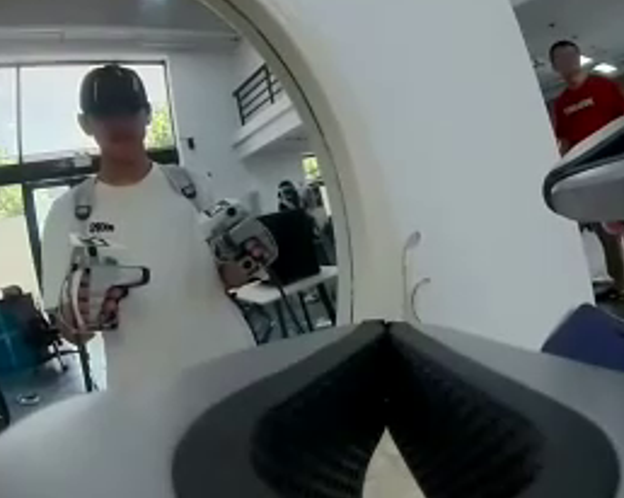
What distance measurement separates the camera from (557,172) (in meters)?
0.168

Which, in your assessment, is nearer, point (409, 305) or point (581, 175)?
point (581, 175)

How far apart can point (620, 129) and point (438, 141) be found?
14.12 inches

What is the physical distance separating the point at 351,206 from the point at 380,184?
0.142 ft

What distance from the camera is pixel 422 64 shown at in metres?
0.495

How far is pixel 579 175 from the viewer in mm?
156

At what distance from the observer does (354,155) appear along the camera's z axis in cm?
38.7

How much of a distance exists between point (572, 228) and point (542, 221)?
0.215 m

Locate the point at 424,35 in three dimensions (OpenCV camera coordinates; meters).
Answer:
(0.179, -0.346, 0.505)

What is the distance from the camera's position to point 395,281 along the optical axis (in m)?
0.408

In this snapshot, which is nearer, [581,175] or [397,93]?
[581,175]

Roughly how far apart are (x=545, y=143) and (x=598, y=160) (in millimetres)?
814

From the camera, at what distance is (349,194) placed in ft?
1.326

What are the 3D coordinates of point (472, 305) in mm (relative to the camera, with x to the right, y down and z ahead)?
(237, 94, 526)

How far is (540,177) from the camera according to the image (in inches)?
29.73

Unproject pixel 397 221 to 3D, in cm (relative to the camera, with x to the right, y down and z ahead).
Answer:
(10.1, -3.1, 42.7)

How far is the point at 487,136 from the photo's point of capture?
602mm

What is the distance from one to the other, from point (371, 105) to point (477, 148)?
0.266 meters

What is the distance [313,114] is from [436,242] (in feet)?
0.777

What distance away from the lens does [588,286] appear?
34.78 inches
